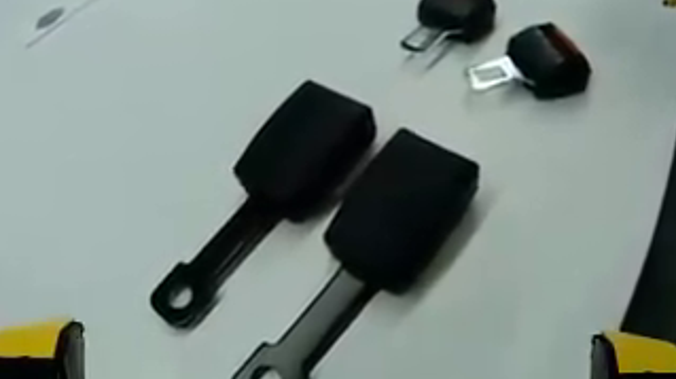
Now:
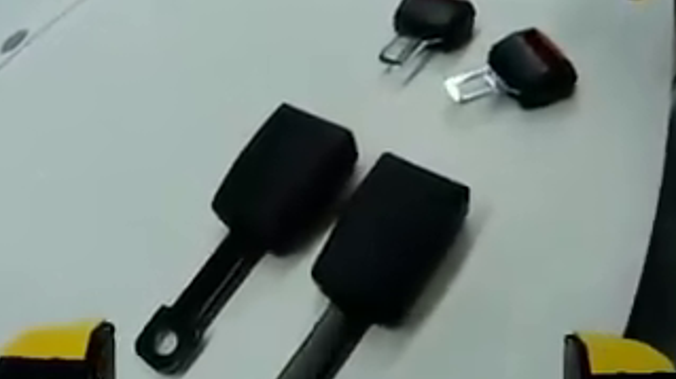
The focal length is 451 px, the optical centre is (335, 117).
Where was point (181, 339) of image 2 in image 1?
[195, 295]
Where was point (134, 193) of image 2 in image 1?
[160, 160]
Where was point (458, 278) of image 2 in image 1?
[465, 251]
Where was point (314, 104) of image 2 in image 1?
[336, 82]
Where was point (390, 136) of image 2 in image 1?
[407, 114]
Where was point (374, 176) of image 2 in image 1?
[388, 150]
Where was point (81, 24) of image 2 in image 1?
[116, 4]
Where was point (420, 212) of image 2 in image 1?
[431, 186]
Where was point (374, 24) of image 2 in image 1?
[397, 14]
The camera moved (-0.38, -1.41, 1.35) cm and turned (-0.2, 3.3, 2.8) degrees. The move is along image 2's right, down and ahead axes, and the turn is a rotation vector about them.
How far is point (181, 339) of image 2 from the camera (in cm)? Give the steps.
Same point in image 1: (195, 295)
Lens distortion: too large to triangulate
Depth by eye: about 18.9 cm
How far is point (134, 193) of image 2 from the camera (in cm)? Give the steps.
Same point in image 1: (160, 160)
Lens distortion: too large to triangulate
Depth by eye: about 25.3 cm
